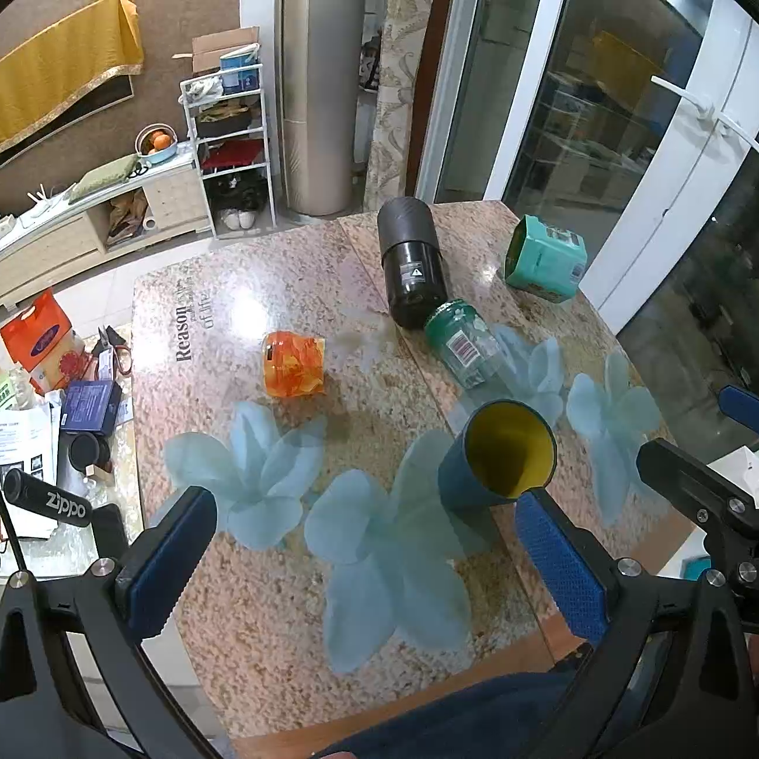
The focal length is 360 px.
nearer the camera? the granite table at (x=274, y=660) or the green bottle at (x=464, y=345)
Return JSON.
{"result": "granite table"}

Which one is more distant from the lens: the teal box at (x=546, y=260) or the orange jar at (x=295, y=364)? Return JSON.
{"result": "teal box"}

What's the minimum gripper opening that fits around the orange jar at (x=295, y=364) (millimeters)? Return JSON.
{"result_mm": 55}

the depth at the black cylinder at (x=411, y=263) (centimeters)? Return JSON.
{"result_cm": 37.5}

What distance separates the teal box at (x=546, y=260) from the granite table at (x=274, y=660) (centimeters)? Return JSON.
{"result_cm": 53.0}

